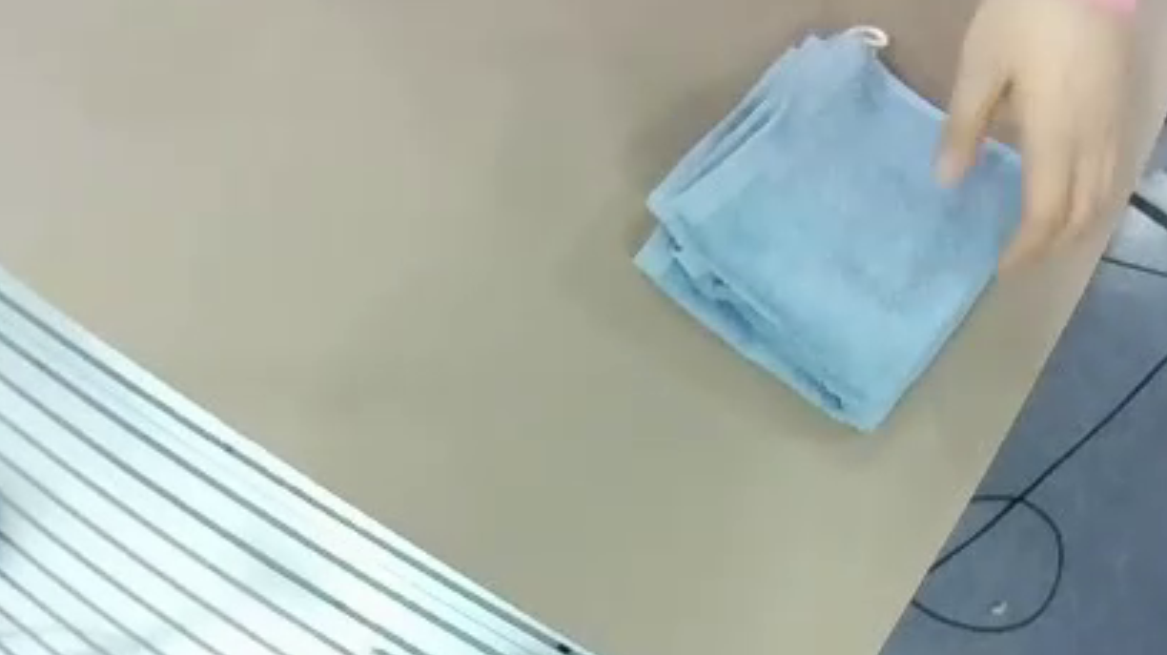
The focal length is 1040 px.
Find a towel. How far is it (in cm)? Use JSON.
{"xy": [813, 238], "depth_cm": 56.5}
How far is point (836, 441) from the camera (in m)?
0.62
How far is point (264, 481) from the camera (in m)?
0.77
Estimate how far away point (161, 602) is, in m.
0.77
